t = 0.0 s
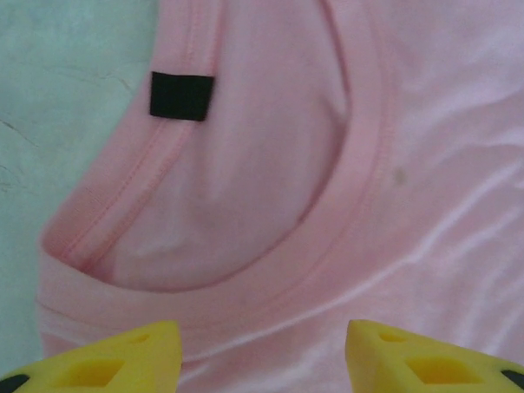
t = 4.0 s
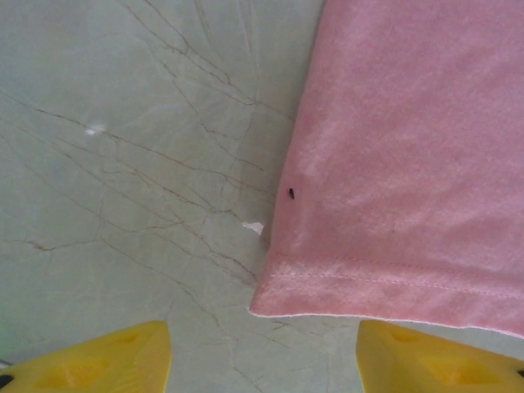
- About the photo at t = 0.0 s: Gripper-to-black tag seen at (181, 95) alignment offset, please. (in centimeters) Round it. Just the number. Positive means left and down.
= +3, -6
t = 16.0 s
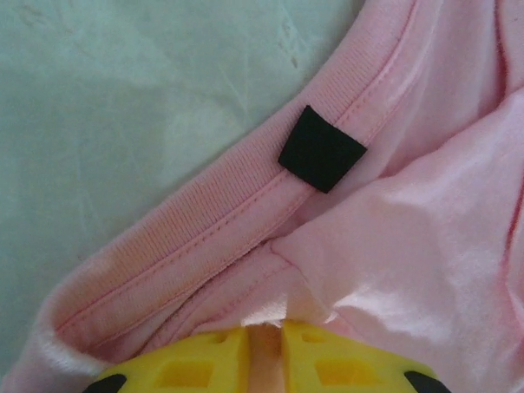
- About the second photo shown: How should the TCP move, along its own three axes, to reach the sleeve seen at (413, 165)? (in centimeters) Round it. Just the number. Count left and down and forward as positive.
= -4, -4, +3
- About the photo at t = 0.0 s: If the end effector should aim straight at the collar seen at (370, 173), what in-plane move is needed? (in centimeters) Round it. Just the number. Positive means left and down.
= -4, -2
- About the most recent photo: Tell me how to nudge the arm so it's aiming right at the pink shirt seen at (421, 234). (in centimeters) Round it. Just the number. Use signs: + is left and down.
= -5, -2
